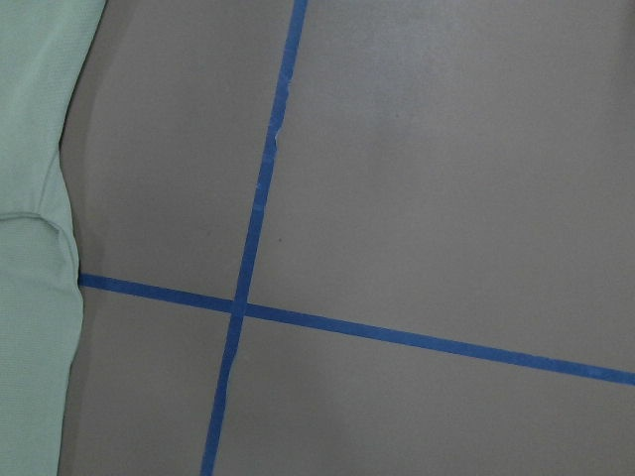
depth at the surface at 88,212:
346 mm
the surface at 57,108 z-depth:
340 mm
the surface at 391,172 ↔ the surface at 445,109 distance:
64 mm
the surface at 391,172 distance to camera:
352 mm
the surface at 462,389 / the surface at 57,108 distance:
374 mm
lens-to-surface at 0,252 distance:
342 mm
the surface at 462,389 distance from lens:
356 mm
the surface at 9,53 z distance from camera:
343 mm
